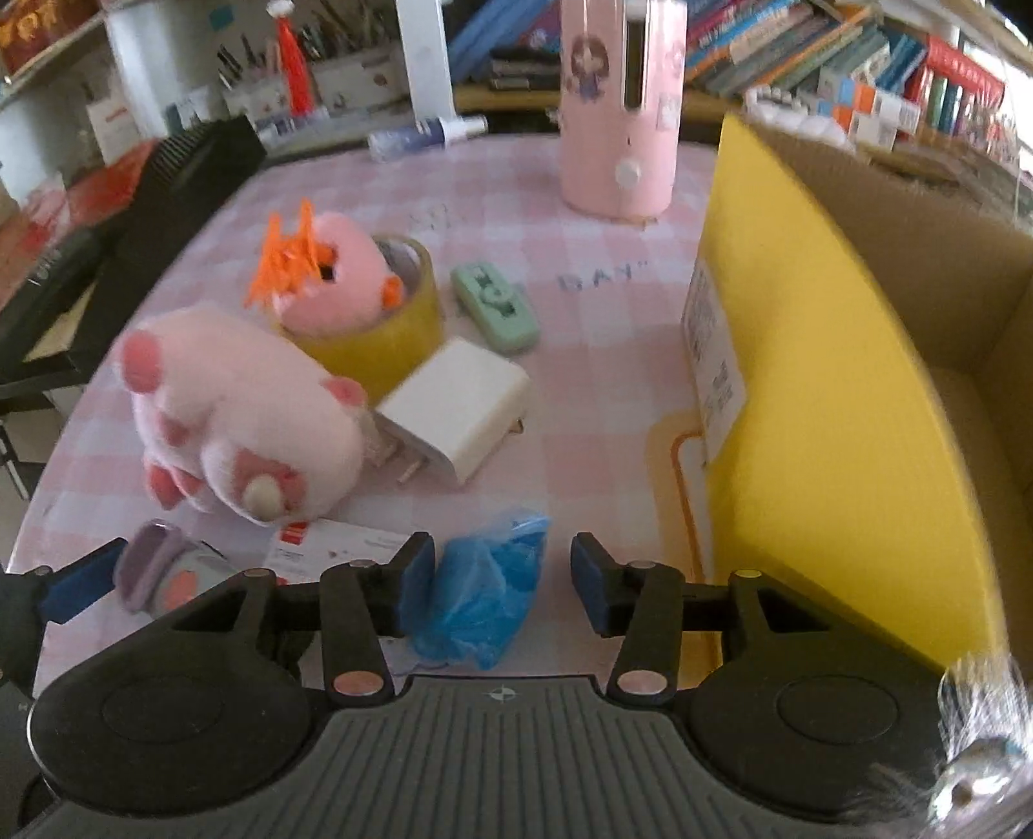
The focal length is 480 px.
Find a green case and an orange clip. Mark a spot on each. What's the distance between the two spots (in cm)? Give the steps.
Green case: pixel (495, 307), depth ≈ 23.4 cm
Orange clip: pixel (287, 261), depth ≈ 17.1 cm
Offset in the image plane ≈ 8.2 cm
Depth offset = 23.4 - 17.1 = 6.3 cm
Straight-line distance = √(offset in the image plane² + depth offset²) = √(8.2² + 6.3²) = 10.3 cm
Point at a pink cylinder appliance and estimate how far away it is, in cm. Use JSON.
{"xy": [616, 110], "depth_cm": 24.3}
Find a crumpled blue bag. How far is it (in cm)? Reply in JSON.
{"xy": [484, 593], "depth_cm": 13.2}
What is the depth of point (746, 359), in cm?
14.8
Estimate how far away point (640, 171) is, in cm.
27.6
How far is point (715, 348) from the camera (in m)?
0.18
